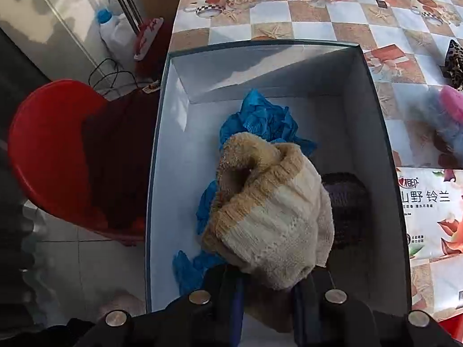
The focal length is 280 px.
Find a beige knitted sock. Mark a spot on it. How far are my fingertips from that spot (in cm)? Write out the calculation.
Where the fingertips would meet: at (265, 246), depth: about 13.1 cm
Beige knitted sock: at (273, 215), depth: about 8.8 cm
Ahead = object depth - fingertip depth = 8.8 - 13.1 = -4.3 cm
Right of the fingertips: about 0.3 cm
Down from the fingertips: about -2.2 cm
Straight-line distance = sqrt(ahead^2 + right^2 + down^2) = sqrt((-4.3)^2 + 0.3^2 + (-2.2)^2) = 4.8 cm
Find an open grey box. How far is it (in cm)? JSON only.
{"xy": [389, 157], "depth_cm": 21.8}
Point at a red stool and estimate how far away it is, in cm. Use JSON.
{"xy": [49, 157], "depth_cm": 44.1}
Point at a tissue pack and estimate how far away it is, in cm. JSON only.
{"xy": [452, 210], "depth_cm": 23.2}
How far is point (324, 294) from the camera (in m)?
0.08
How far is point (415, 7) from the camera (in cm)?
41.7
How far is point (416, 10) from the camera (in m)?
0.41
